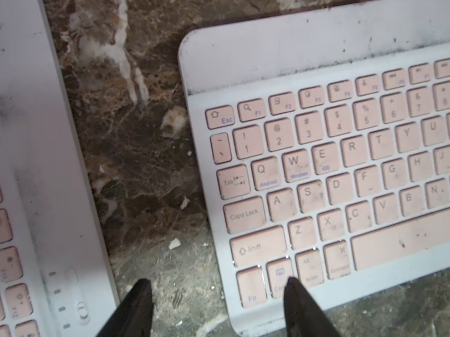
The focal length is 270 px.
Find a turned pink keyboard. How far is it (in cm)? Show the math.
Location: (391, 190)
Endpoints: (386, 70), (426, 249)
Size in pixels = √((426 − 386)² + (249 − 70)²) = 183 px
True size ≈ 10.2 cm
Distance from the camera = focal length × true size / size in pixels = 270 × 10.2 / 183 = 15.0 cm
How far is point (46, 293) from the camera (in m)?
0.125
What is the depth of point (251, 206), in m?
0.141
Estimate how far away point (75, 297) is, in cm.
12.4
